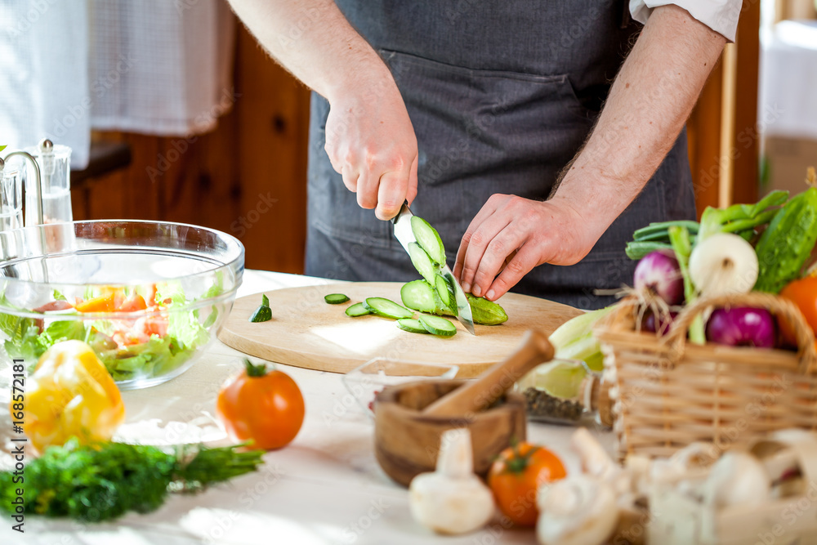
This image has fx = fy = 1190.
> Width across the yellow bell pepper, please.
8.2 cm
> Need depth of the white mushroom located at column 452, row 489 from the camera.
81.5 cm
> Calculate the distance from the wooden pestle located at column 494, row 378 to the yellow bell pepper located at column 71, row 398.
33.1 cm
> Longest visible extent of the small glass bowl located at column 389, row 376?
10.1 cm
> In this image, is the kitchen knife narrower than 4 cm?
yes
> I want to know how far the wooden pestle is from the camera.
88.2 cm
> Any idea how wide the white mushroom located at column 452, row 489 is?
5.8 cm
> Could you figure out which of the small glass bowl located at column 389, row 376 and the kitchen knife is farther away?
the kitchen knife
